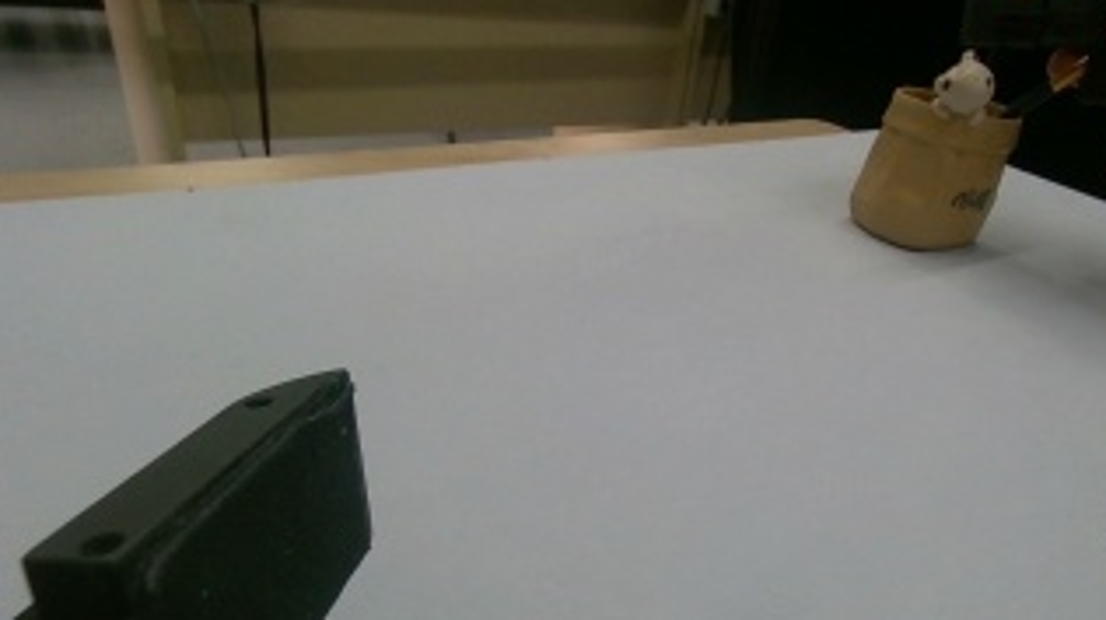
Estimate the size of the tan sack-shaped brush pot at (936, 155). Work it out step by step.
Real size: about 7.3 cm
Opposite edges: (903, 247), (954, 116)
Size in the image = sqrt((954 - 903)^2 + (247 - 116)^2) = 141 px
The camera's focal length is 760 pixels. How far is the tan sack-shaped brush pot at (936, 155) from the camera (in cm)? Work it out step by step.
Depth = focal length * real size / size in the image = 760 * 7.3 / 141 = 39.3 cm
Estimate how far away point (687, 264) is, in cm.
37.6
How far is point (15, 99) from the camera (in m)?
2.329
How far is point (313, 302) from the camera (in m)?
0.292
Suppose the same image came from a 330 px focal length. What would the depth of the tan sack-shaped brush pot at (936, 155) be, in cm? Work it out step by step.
Depth = focal length * real size / size in the image = 330 * 7.3 / 141 = 17.1 cm
